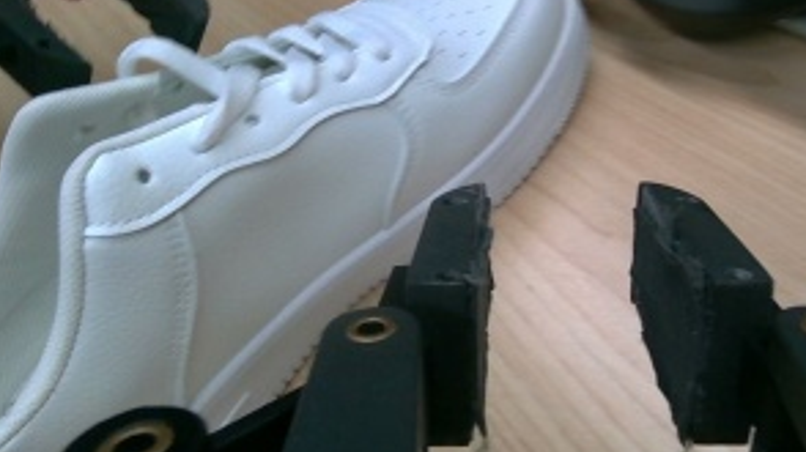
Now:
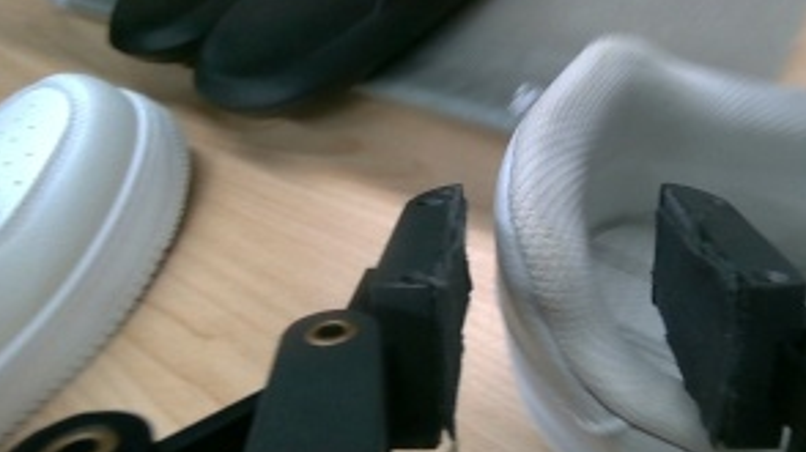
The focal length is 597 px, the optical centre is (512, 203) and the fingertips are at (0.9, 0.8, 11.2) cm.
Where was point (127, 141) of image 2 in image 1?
[559, 17]
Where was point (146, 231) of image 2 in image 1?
[552, 113]
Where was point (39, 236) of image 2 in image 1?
[490, 90]
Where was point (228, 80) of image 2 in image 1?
out of view
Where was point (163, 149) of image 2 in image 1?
[578, 35]
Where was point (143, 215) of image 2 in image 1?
[555, 96]
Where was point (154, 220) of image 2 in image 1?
[559, 104]
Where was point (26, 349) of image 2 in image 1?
[448, 195]
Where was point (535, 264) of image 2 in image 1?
out of view
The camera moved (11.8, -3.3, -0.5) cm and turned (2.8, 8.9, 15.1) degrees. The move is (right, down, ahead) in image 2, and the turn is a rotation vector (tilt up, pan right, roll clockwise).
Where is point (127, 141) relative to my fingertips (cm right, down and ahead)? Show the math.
Same point in image 1: (559, 17)
Lens distortion: small
Without the rotation = (559, 17) rotated by (-2.8, -8.9, -15.1) degrees = (421, 54)
Disparity in x = 421 - 127 = 294 px
Pixels from centre = 421 - 512 = -91 px
Depth = (focal length · move right - pixels from centre · move ahead) / disparity = (597 · 11.8 - (-91) · (-0.5)) / 294 = (7044.6 - 45.5) / 294 = 6999.1 / 294 = 23.8 cm
Right of the camera ≈ -15.5 cm
Down from the camera ≈ -2.5 cm
Offset = (right, down, depth) - fingertips = (-15.5, -2.5, 23.8) - (0.9, 0.8, 11.2) = (-16.4, -3.3, 12.6) cm
Between the fingers? no
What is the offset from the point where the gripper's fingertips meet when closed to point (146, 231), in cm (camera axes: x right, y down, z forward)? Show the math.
Same point in image 1: (552, 113)
Lens distortion: small
Without the rotation = (552, 113) rotated by (-2.8, -8.9, -15.1) degrees = (439, 147)
Disparity in x = 439 - 146 = 293 px
Pixels from centre = 439 - 512 = -73 px
Depth = (focal length · move right - pixels from centre · move ahead) / disparity = (597 · 11.8 - (-73) · (-0.5)) / 293 = (7044.6 - 36.5) / 293 = 7008.1 / 293 = 23.9 cm
Right of the camera = (x - centre x) · depth / focal length = (146 - 512) · 23.9 / 597 = -14.7 cm
Down from the camera = (y - centre y) · depth / focal length = (231 - 203) · 23.9 / 597 = 1.1 cm
Offset = (right, down, depth) - fingertips = (-14.7, 1.1, 23.9) - (0.9, 0.8, 11.2) = (-15.6, 0.3, 12.7) cm
Between the fingers? no
